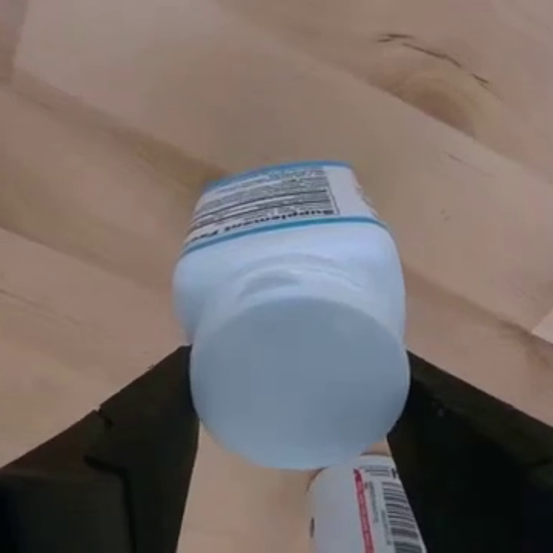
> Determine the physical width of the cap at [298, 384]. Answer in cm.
Approximately 3.7 cm.
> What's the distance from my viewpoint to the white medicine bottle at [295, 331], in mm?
Approximately 84 mm.
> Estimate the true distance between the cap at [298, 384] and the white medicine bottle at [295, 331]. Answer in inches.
Approximately 0.4 in.
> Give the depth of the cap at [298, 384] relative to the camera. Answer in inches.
Approximately 3.4 in.
